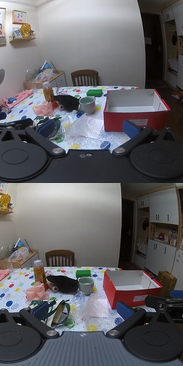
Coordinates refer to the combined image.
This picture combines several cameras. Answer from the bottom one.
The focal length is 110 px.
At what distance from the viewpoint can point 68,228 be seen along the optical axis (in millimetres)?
1324

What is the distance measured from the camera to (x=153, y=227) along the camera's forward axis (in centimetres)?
218.4

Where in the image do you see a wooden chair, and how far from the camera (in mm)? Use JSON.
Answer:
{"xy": [58, 258], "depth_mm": 1453}

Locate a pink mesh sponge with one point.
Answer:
[36,291]

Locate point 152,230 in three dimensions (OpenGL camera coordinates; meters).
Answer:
(1.590, 1.140, -2.219)

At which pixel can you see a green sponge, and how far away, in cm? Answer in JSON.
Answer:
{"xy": [83, 273], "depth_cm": 72.0}

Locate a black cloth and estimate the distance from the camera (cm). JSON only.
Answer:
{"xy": [63, 283], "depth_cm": 56.7}

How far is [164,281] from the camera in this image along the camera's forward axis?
1583mm

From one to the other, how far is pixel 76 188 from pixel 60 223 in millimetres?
574

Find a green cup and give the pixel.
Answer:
(86, 284)

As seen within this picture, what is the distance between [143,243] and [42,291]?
9.981 ft

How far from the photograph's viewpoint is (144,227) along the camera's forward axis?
2672 mm

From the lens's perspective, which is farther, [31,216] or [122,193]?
[122,193]

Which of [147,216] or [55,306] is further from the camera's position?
[147,216]

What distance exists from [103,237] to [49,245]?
77.9cm

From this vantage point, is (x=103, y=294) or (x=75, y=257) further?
(x=75, y=257)

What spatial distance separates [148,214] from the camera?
247.1cm

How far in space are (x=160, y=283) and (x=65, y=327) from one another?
1943 mm

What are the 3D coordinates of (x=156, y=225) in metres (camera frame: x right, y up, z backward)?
(1.735, 1.266, -2.157)

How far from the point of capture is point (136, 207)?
2475 mm

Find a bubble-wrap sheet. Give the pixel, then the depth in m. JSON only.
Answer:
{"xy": [96, 308], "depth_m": 0.452}

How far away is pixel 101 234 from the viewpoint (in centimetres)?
142.7

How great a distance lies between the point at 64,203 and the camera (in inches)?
46.02
